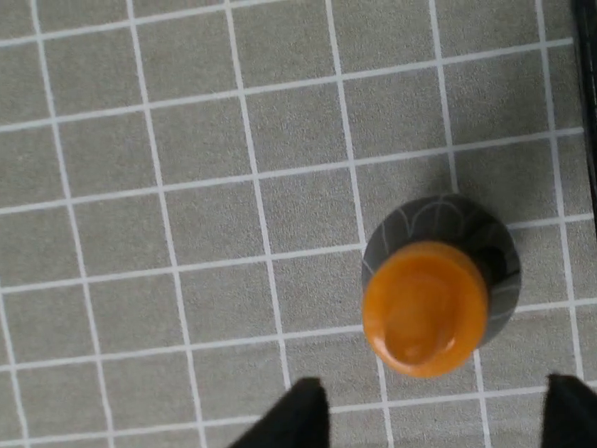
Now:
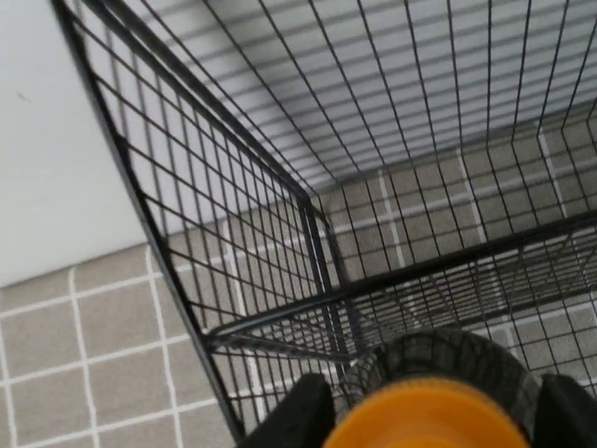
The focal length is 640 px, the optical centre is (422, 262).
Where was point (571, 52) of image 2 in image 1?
out of view
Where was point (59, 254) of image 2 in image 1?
out of view
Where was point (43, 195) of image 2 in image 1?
out of view
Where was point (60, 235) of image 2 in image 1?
out of view
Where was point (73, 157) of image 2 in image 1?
out of view
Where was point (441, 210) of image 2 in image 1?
out of view
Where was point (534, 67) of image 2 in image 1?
out of view
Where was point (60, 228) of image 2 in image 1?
out of view
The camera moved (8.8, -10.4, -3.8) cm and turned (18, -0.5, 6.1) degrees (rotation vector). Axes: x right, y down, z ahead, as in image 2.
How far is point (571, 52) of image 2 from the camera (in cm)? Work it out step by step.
In image 1: out of view, so can't triangulate
Depth: about 29.4 cm
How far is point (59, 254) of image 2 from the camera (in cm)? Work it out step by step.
In image 1: out of view, so can't triangulate
Depth: about 36.4 cm
